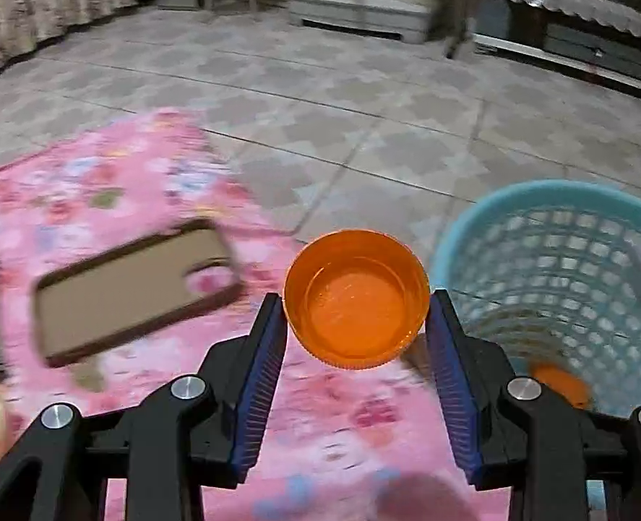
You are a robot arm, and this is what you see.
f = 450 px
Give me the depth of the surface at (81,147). 395 mm.
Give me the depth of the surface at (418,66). 1642 mm.
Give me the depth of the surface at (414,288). 121 mm.
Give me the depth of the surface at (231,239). 307 mm.
